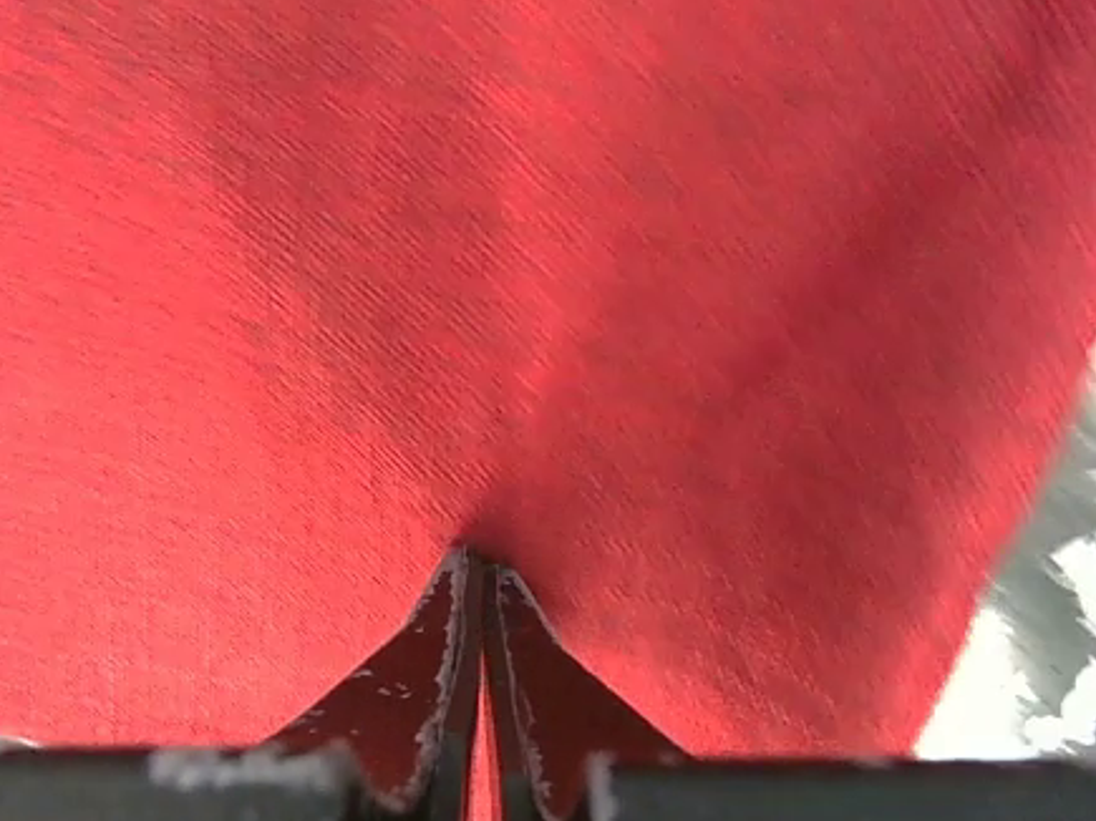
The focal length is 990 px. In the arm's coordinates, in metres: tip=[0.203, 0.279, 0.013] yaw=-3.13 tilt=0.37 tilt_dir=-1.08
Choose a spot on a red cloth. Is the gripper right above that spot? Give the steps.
Red cloth: at (192, 232)
Where the gripper would land: (480, 589)
Gap right in the image ≈ -0.035 m
Gap up in the image ≈ 0.054 m
Image right, in the arm's axes = (cos(yaw), sin(yaw)) = (cos(-3.13), sin(-3.13)) = (-1.000, -0.012)
Image up, in the arm's axes = (-sin(yaw), cos(yaw)) = (0.012, -1.000)
Move = gap right · image right + gap up · image up = -0.035 · (-1.000, -0.012) + 0.054 · (0.012, -1.000) = (0.036, -0.054) m
New position = tip + move = (0.203, 0.279) + (0.036, -0.054) = (0.239, 0.225) m
Length of the move = √(0.036² + (-0.054)²) = 0.065 m
Lined up (within 0.02 m)? 0.065 ≥ 0.02, so no
